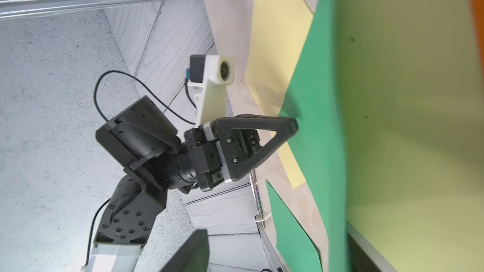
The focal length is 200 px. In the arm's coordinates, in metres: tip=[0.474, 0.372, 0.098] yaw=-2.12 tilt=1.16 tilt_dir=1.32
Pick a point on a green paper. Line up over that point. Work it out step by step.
Green paper: pixel (327, 158)
Spot straight below the gripper: (391, 171)
Offset right in the picture ≈ -0.048 m
Offset up in the picture ≈ -0.044 m, ignoring height (the point only appears above the landing spot because of the viewpoint)
Picture right, in the arm's axes = (cos(yaw), sin(yaw)) = (cos(-2.12), sin(-2.12)) = (-0.522, -0.853)
Picture up, in the arm's axes = (-sin(yaw), cos(yaw)) = (0.853, -0.522)
Move = offset right × picture right + offset up × picture up = -0.048 × (-0.522, -0.853) + (-0.044) × (0.853, -0.522) = (-0.012, 0.064) m
Goal = tip + move = (0.474, 0.372) + (-0.012, 0.064) = (0.462, 0.436) m
Length of the move = √((-0.012)² + 0.064²) = 0.065 m
Lined up before moving (within 0.02 m)? 0.065 ≥ 0.02, so no
